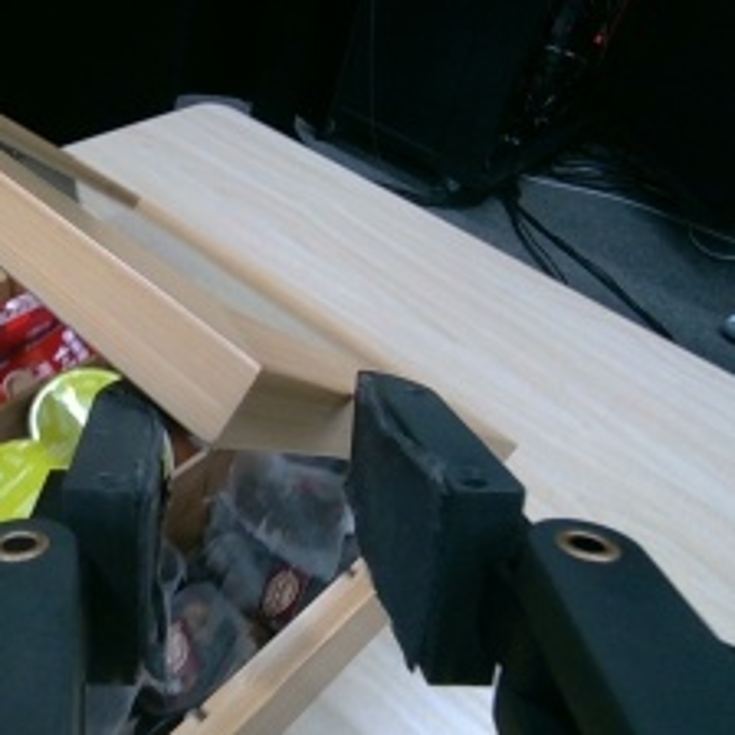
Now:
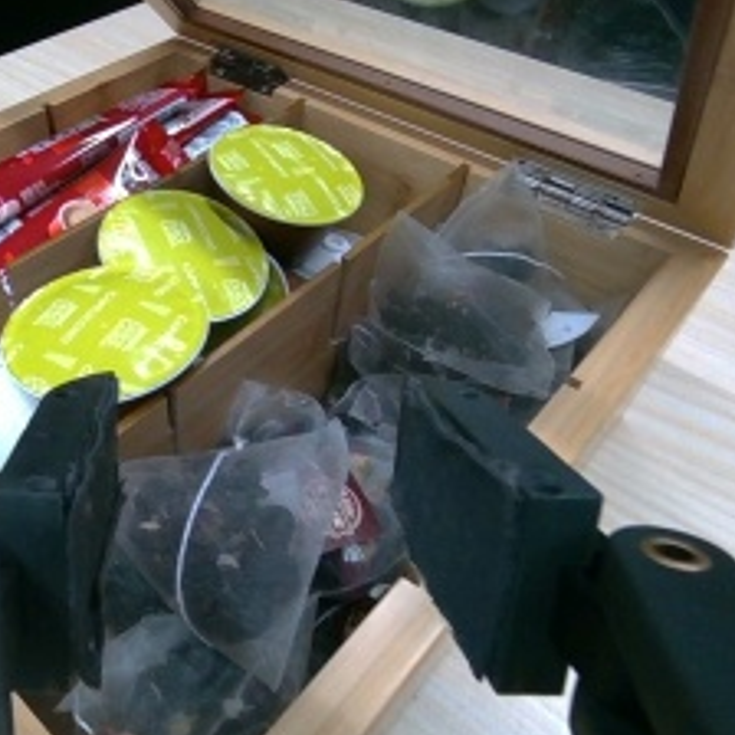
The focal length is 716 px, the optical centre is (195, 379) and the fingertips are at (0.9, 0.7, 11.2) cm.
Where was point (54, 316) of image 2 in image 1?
out of view
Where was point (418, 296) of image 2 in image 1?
[260, 485]
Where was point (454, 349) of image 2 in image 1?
[279, 532]
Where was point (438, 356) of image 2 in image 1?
[266, 536]
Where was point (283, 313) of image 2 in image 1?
[183, 473]
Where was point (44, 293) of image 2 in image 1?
out of view
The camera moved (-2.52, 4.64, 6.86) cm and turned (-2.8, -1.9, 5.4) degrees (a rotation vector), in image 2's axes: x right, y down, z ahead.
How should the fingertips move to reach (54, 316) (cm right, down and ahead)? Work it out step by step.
Match in image 1: out of view, so can't triangulate
Estimated depth ≈ 18.4 cm
Right of the camera = (x − centre x) × depth / focal length = (54 − 195) × 18.4 / 716 = -3.6 cm
Down from the camera = (y − centre y) × depth / focal length = (316 − 379) × 18.4 / 716 = -1.6 cm
From the fingertips = (right, down, depth) − fingertips = (-3.6, -1.6, 18.4) − (0.9, 0.7, 11.2) = (-4.5, -2.3, 7.2) cm
Would the fingertips close on that exact spot? no
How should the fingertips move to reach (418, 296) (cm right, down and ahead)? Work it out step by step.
Match in image 1: (260, 485)
Lens distortion: small
Without the rotation = (260, 485) rotated by (2.8, 1.9, -5.4) degrees = (292, 442)
Parallax in y = 442 − 296 = 146 px
Pixels from centre = 442 − 379 = 63 px
Depth = (focal length × move down − pixels from centre × move ahead) / parallax = (716 × 4.64 − 63 × 6.86) / 146 = (3322.24 − 432.18) / 146 = 2890.06 / 146 = 19.8 cm
Right of the camera = (x − centre x) × depth / focal length = (418 − 195) × 19.8 / 716 = 6.2 cm
Down from the camera = (y − centre y) × depth / focal length = (296 − 379) × 19.8 / 716 = -2.3 cm
From the fingertips = (right, down, depth) − fingertips = (6.2, -2.3, 19.8) − (0.9, 0.7, 11.2) = (5.3, -3.0, 8.6) cm
Would the fingertips close on that exact spot? no
